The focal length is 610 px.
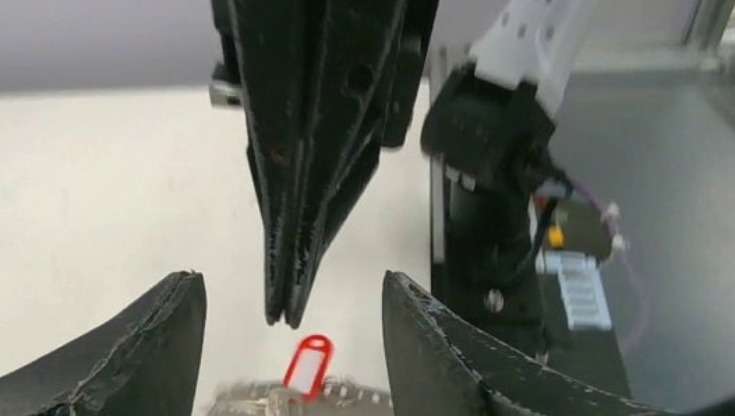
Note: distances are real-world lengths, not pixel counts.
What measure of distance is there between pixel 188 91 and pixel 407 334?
2.211 ft

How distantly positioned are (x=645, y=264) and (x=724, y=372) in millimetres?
99

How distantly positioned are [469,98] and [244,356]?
247mm

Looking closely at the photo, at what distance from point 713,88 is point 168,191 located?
0.571m

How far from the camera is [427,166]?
0.599 meters

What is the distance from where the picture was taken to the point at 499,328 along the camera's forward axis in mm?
455

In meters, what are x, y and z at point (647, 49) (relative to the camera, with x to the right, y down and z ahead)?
(0.311, -0.177, 0.715)

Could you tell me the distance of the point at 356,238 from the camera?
53.4 centimetres

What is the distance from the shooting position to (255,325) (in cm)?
46.7

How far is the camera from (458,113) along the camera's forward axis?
429mm

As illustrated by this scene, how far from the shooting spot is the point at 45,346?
0.458 meters

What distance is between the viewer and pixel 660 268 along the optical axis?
501mm

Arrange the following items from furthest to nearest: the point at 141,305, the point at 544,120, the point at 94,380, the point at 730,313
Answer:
the point at 730,313
the point at 544,120
the point at 141,305
the point at 94,380

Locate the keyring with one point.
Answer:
(307, 367)

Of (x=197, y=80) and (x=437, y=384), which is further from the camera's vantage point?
(x=197, y=80)

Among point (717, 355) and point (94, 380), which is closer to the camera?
point (94, 380)

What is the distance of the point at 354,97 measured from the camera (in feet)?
0.569

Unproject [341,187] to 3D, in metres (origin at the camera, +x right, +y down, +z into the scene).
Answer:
(-0.009, -0.007, 0.198)
